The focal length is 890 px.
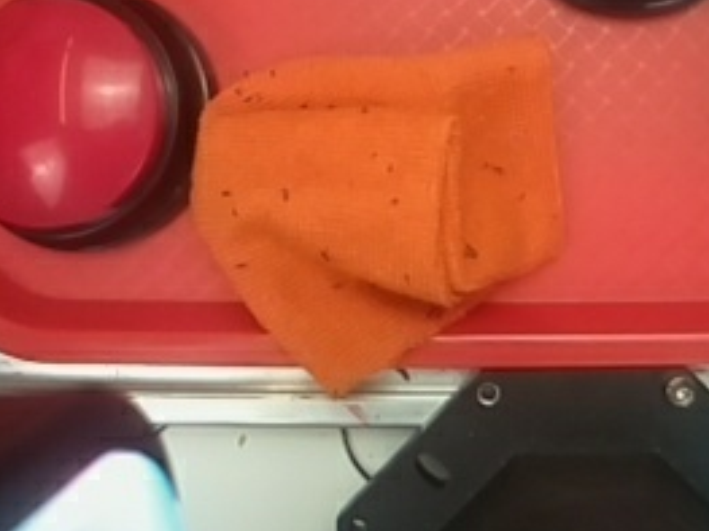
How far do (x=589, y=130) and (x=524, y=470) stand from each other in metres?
0.103

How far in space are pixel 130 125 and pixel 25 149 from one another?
0.030 m

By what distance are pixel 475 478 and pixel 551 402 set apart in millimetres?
32

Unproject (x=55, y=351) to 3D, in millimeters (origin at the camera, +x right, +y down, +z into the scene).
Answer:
(-92, 26, 294)

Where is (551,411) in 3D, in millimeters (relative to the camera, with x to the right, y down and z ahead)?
(59, 45, 273)

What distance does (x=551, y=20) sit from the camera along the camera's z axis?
26.6 cm

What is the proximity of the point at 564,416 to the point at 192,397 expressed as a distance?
0.381ft

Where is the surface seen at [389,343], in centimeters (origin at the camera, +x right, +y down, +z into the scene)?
(1.0, 2.3, 26.7)

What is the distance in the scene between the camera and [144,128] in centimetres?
26.5

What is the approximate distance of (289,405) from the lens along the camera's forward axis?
0.295 meters

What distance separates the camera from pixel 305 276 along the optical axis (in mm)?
260

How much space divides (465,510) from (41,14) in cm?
18.9

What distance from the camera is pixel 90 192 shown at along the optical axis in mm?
269

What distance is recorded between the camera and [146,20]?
273 mm

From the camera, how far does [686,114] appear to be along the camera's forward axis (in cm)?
26.3

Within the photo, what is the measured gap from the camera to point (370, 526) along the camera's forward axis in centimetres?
28.7

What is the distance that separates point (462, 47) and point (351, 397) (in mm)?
116

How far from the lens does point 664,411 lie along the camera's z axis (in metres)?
0.265
